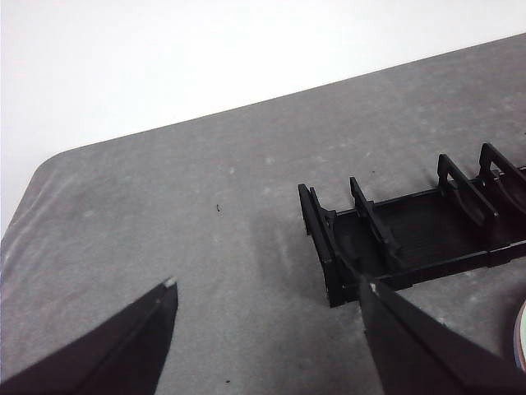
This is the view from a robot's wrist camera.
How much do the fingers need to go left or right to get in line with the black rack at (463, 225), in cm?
Roughly 22.4cm to the right for the black rack at (463, 225).
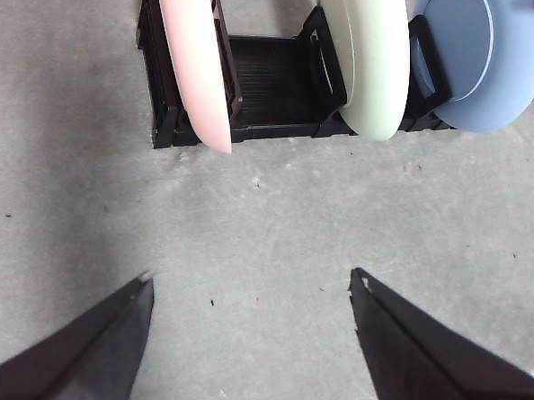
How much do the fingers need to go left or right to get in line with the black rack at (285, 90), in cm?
Roughly 3.5cm to the right for the black rack at (285, 90).
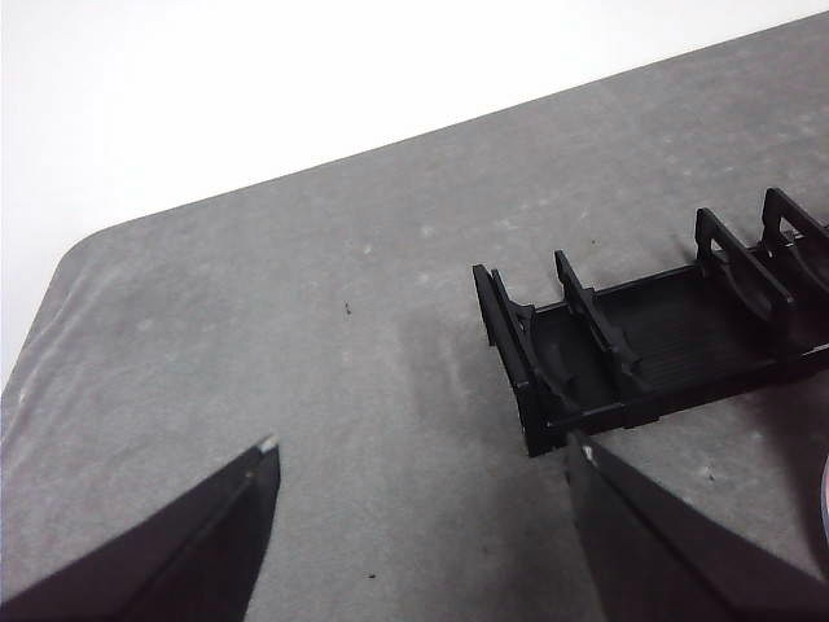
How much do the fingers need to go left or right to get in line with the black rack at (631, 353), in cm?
Roughly 15.0cm to the right for the black rack at (631, 353).
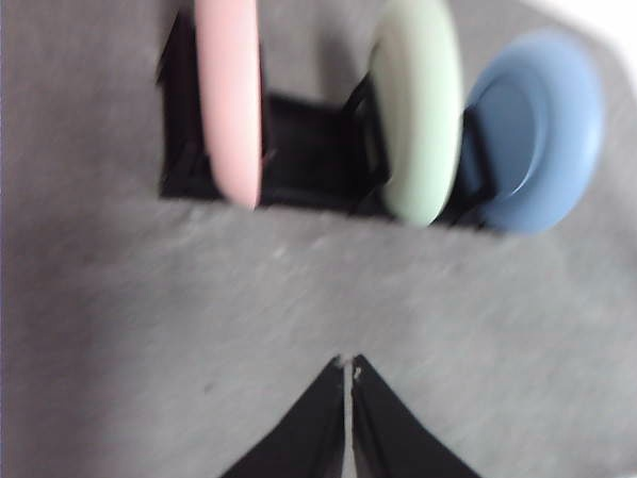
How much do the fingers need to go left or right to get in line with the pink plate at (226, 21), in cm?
Roughly 6.4cm to the left for the pink plate at (226, 21).
